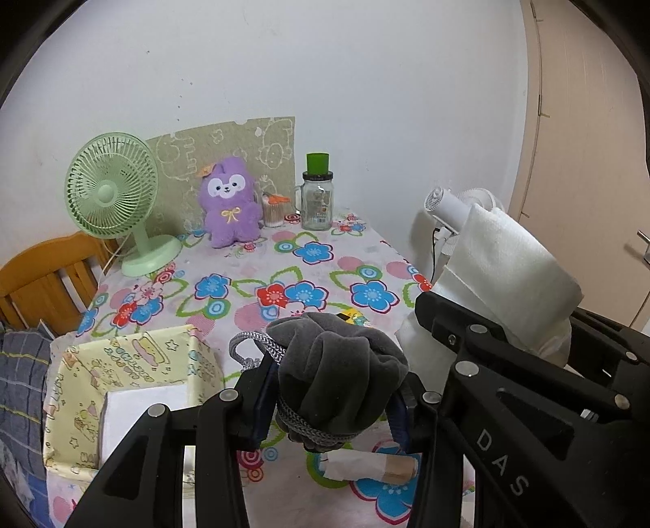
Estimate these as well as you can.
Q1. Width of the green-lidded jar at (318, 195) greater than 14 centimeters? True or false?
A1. False.

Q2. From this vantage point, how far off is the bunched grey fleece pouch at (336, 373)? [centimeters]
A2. ~7.7 centimeters.

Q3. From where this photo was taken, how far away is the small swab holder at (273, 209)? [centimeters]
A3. ~59.3 centimeters.

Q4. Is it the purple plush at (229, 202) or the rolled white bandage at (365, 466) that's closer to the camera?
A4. The rolled white bandage.

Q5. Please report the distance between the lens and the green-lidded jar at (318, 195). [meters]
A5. ~0.556 meters.

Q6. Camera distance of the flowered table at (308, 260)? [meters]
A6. ~0.499 meters.

